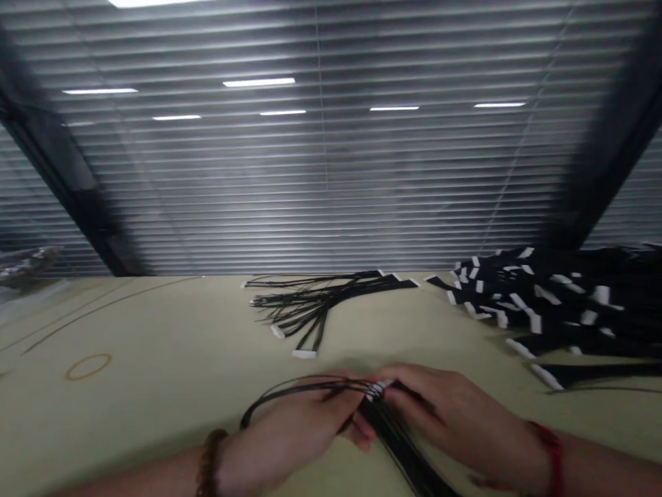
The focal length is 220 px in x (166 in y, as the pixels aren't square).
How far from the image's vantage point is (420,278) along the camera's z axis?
0.49 metres

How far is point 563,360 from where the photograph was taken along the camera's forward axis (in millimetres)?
271

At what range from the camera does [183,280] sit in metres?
0.51

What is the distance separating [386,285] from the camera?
1.513ft

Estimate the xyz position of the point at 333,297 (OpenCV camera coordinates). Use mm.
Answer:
(5, 127, 422)

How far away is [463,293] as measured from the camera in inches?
15.46

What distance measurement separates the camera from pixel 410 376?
19.2cm

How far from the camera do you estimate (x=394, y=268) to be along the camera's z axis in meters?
0.53

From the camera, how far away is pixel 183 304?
40.5 centimetres

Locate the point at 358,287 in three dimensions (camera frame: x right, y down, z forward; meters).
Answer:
(0.058, 0.108, 0.459)

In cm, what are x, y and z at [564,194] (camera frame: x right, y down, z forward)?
(49.8, -15.1, 48.4)

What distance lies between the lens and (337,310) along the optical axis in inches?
14.96
